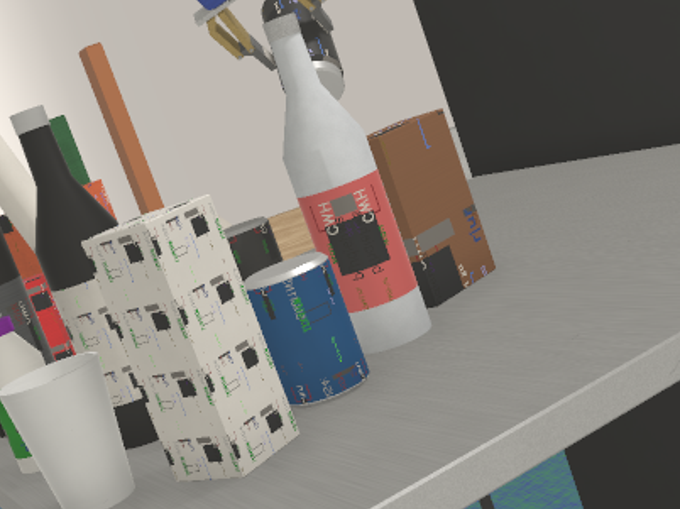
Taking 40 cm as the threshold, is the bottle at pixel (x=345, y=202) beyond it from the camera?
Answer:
Yes
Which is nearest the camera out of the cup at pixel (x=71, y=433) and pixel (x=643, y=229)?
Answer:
The cup at pixel (x=71, y=433) is closer.
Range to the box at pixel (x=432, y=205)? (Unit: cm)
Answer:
The depth is 109.5 cm.
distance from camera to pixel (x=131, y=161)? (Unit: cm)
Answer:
275.3 cm.
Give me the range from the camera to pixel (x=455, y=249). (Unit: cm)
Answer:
111.1 cm.
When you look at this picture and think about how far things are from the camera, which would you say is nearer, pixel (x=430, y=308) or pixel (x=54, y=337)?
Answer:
Going with pixel (x=430, y=308).
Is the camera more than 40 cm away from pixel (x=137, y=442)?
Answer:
Yes
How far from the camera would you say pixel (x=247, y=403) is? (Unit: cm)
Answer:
Around 79.5 cm.
